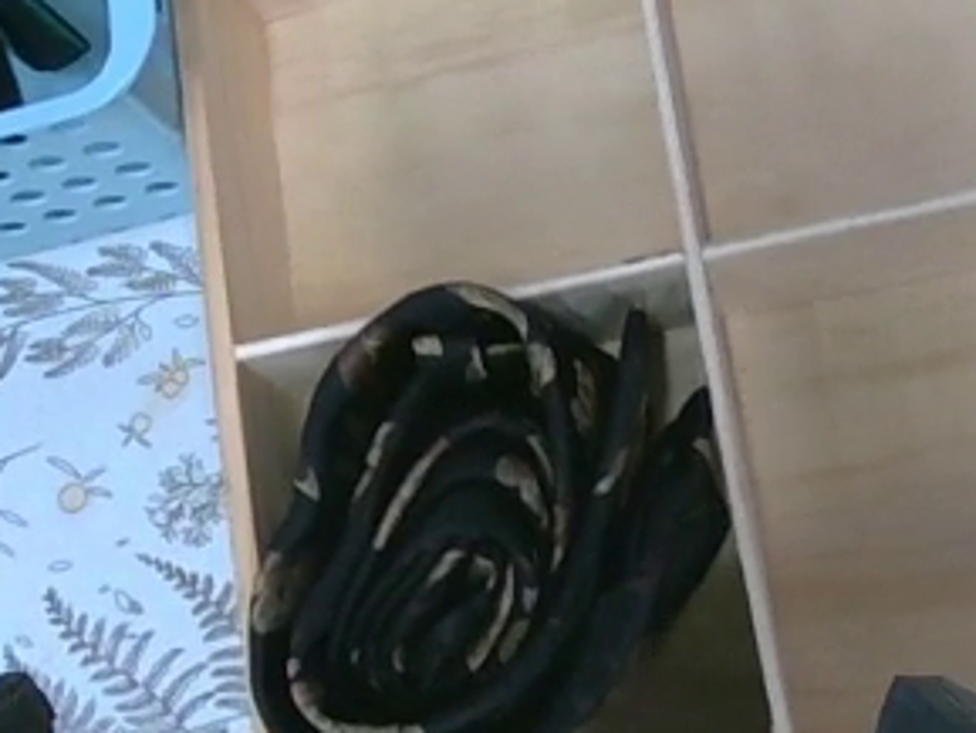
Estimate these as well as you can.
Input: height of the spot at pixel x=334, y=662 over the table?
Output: 6.9cm.
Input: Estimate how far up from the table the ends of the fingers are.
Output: 21.0cm.
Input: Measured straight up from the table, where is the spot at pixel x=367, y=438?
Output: 6.6cm.
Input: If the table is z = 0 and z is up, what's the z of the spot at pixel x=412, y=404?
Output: 6.5cm.
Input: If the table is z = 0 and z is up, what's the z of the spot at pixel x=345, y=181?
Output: 0.0cm.
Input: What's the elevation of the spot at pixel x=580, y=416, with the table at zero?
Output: 6.0cm.
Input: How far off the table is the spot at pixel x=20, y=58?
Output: 3.8cm.
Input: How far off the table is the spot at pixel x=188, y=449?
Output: 0.0cm.
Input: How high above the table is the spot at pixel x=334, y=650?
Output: 6.9cm.
